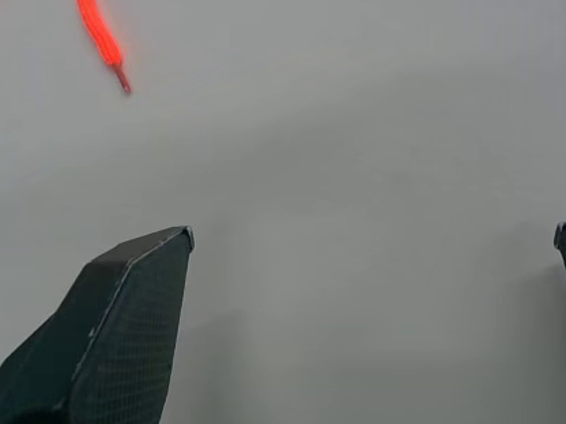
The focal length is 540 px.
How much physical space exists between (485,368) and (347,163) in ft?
0.178

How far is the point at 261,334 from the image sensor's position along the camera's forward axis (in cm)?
11.5

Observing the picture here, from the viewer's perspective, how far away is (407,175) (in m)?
0.121

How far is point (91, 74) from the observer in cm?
16.1

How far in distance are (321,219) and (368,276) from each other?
0.017 metres

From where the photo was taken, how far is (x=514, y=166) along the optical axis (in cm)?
11.4

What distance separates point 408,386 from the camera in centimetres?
10.3

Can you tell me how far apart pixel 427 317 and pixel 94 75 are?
117 mm

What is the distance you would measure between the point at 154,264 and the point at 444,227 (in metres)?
0.063

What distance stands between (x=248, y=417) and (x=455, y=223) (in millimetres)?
59

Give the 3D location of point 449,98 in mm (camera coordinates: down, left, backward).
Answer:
(-27, -40, -125)

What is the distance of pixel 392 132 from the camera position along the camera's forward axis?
0.414ft

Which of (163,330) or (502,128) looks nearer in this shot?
(163,330)

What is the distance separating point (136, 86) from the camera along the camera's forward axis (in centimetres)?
15.4

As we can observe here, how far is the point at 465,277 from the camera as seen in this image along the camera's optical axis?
0.354 feet

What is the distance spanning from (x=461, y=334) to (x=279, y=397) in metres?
0.039

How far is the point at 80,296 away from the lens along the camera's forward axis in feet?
0.228

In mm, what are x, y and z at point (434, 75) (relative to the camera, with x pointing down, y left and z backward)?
(-33, -37, -128)

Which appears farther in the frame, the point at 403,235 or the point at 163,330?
the point at 403,235

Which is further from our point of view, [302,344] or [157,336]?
[302,344]

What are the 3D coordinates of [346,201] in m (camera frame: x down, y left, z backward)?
(-0.002, -0.015, -0.123)
